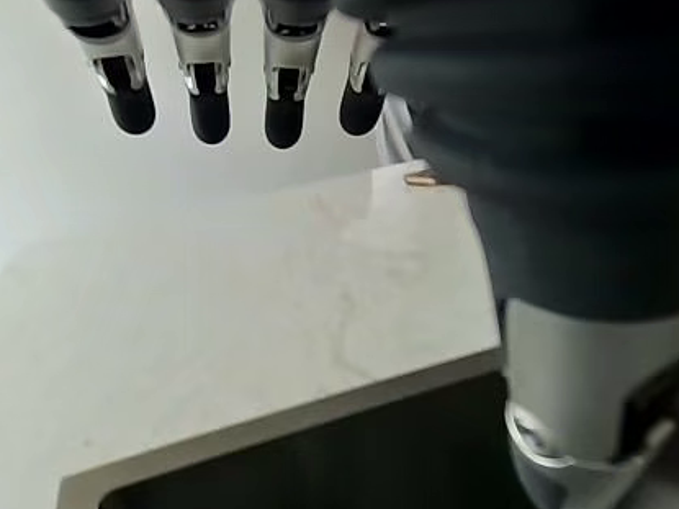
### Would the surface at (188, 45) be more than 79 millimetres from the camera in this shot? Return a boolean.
True

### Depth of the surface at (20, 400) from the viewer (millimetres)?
391 millimetres

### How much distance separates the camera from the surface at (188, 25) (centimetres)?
13.9 centimetres

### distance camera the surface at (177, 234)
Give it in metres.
0.732 metres

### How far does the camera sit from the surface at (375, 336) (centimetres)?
44.3 centimetres

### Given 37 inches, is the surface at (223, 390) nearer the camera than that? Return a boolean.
True

